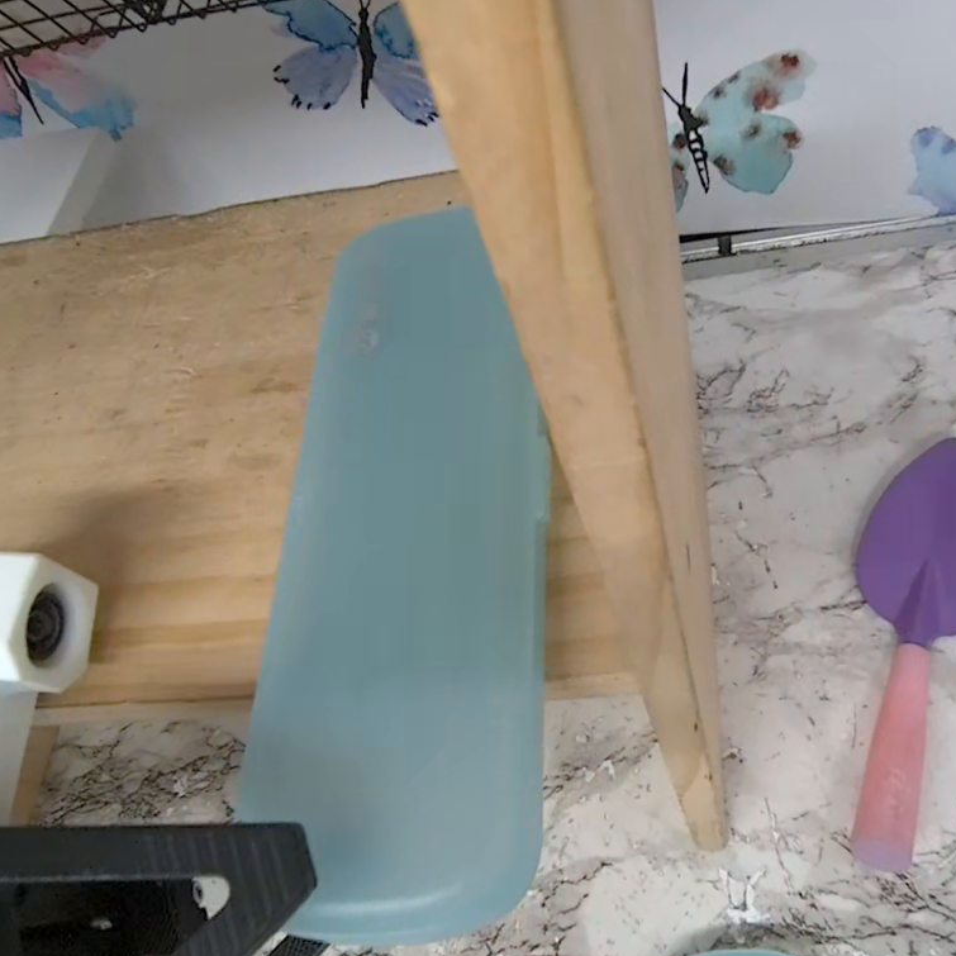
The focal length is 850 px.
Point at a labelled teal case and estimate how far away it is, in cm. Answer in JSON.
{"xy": [393, 747], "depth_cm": 20.0}
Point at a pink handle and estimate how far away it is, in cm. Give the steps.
Location: (899, 742)
Opposite edges: (878, 869), (912, 644)
Size in the image = sqrt((912 - 878)^2 + (869 - 644)^2) = 228 px
Physical size: about 10.4 cm
Distance from the camera = focal length * physical size / size in the image = 850 * 10.4 / 228 = 38.8 cm
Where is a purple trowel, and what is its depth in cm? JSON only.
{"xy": [933, 537], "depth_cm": 44.9}
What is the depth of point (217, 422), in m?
0.294
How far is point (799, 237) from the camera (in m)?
0.606
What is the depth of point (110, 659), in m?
0.255
